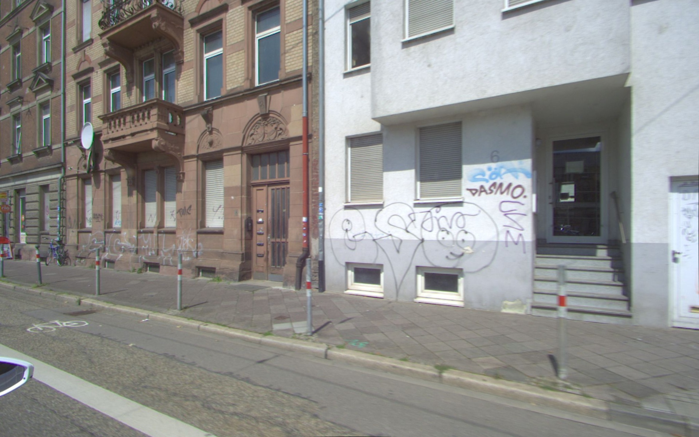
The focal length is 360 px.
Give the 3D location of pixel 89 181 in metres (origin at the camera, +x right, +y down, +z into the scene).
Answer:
(-10.53, -1.69, 14.43)

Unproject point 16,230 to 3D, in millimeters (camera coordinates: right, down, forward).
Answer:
(-16487, 245, 17665)

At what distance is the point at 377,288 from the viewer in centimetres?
756

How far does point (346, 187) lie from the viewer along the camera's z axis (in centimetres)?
786

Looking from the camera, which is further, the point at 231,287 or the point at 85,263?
the point at 85,263

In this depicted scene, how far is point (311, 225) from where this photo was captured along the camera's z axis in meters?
8.30

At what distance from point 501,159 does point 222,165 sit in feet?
24.8

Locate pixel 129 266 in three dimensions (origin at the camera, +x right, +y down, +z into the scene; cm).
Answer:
(-742, 134, 1203)

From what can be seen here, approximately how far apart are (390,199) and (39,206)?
1726cm

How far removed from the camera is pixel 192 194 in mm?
10569

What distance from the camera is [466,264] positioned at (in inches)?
255

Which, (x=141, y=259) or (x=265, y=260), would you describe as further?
(x=141, y=259)

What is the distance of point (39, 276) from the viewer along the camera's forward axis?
11353 mm

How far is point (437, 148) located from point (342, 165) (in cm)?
213

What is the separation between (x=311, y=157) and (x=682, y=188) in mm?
6593

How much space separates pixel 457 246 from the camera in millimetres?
6567

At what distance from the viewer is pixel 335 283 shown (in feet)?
26.1

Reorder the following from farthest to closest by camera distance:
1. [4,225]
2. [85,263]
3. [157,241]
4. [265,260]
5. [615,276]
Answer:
[4,225] → [85,263] → [157,241] → [265,260] → [615,276]

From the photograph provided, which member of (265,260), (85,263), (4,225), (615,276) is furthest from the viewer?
(4,225)

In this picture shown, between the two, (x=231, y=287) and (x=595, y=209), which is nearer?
(x=231, y=287)

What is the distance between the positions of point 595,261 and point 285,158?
697 cm

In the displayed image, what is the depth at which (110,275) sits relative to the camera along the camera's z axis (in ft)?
36.9

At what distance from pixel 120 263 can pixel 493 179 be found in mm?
12325
